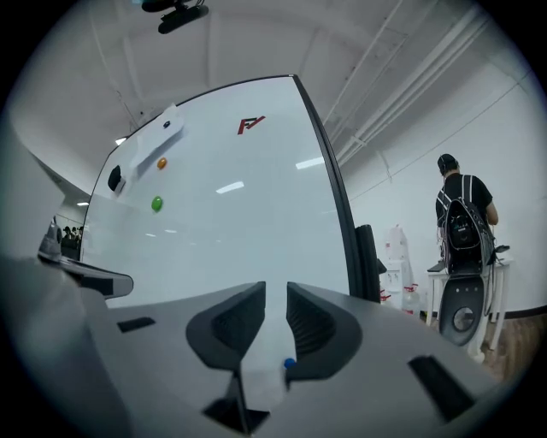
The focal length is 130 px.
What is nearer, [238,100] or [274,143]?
[274,143]

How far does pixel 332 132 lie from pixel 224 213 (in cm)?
313.9

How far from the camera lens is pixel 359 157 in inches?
94.19

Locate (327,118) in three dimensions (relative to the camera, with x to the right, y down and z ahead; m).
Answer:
(0.845, -1.637, 1.716)

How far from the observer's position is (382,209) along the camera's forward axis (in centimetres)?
189.3

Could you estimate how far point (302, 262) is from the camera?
16.0cm

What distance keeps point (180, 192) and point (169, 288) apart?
17.7 cm

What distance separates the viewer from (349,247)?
158 millimetres

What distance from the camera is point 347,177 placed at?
9.194 feet

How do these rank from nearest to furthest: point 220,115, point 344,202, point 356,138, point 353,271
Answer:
point 353,271 < point 344,202 < point 220,115 < point 356,138

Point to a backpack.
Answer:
(463,223)

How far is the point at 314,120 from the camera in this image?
23.7 cm

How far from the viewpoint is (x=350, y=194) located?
8.902 ft

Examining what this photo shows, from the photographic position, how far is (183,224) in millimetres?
195

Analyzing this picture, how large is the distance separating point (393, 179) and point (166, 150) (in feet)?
8.883

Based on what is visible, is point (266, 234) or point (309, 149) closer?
point (266, 234)

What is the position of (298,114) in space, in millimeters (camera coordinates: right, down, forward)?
(52, -241, 248)

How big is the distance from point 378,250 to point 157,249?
99.12 inches
